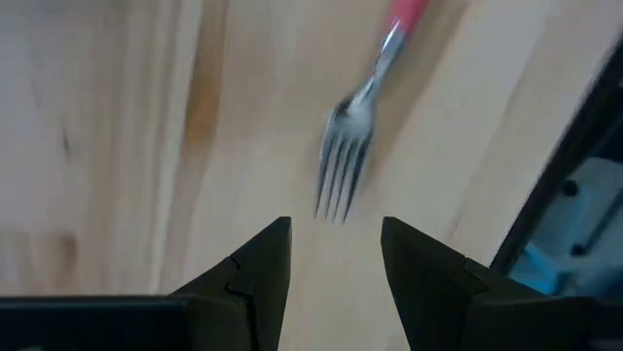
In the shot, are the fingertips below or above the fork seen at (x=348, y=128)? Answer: below
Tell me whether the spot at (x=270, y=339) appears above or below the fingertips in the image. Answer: below
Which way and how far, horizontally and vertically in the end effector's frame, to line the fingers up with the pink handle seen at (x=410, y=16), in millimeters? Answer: 39 mm right, 79 mm up
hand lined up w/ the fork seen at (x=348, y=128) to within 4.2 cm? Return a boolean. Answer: true
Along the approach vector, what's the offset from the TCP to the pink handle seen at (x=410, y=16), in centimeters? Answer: 8.2 cm
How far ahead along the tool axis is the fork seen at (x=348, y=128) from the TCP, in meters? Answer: 0.081 m
